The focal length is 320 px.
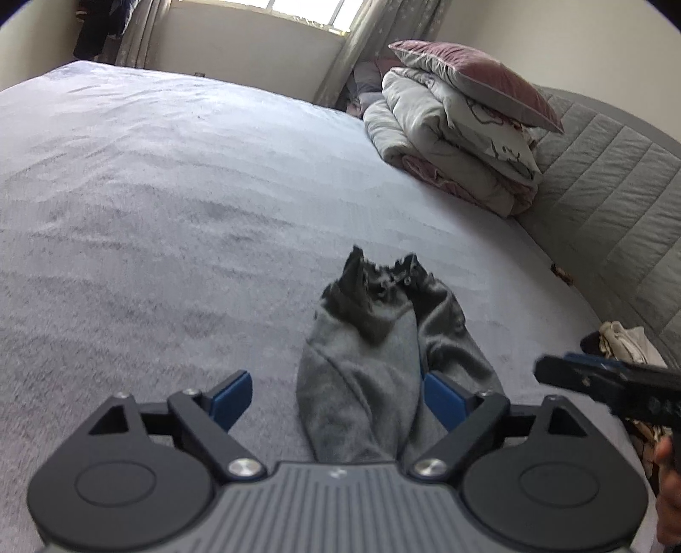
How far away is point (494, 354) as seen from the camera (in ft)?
1.15

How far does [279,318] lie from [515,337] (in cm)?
33.3

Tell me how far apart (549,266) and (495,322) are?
54.4 centimetres

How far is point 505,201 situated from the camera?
0.91 metres

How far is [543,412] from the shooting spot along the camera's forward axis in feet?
0.26

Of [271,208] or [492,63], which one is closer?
[271,208]

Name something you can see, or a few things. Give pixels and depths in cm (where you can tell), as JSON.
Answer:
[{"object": "mauve pillow", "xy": [473, 77], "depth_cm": 59.1}, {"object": "quilted headboard", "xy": [617, 192]}, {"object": "grey garment", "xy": [362, 366], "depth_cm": 22.5}, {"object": "pale bed sheet", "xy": [149, 213], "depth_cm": 29.4}]

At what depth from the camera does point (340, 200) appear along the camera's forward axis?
1.649ft

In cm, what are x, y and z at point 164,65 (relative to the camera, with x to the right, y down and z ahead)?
(-127.0, -171.9, 160.1)

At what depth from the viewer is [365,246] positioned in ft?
1.36

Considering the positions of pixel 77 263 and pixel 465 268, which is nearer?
pixel 77 263

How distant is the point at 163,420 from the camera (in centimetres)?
8.3

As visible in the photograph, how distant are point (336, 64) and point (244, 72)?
0.68 meters

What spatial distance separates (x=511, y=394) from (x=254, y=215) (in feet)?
1.21

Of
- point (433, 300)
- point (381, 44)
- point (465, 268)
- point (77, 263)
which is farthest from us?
point (381, 44)

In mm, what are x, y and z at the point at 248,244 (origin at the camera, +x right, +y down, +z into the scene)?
(-95, -58, 326)

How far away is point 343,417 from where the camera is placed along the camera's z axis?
7.61 inches

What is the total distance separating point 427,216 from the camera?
61.2 centimetres
